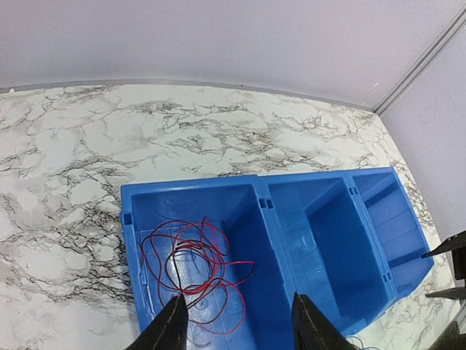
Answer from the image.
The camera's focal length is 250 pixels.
Is the blue bin near <336, 237> less than 390 millimeters from where the fingers end?
yes

